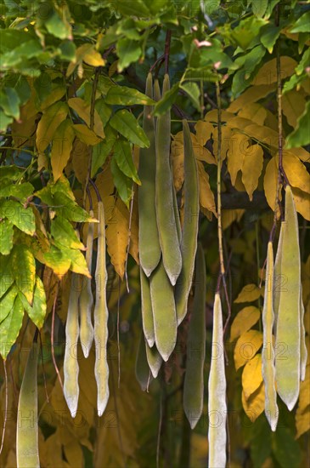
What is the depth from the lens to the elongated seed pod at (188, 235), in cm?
81.1
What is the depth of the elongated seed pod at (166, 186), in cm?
79.8
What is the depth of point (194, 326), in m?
0.865
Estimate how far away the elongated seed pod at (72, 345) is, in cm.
79.5
